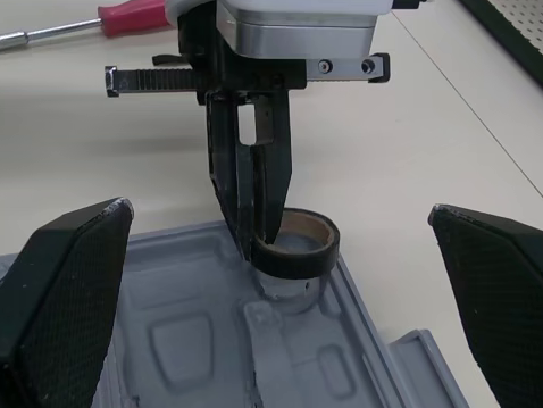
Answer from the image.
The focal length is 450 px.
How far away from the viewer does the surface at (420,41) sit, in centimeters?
42.0 cm
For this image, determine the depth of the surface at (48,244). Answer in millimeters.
70 mm
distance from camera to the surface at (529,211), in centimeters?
31.5 cm
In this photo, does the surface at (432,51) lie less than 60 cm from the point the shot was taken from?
yes
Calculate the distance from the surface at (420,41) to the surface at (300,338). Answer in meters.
0.326 m
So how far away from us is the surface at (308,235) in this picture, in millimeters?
212 mm
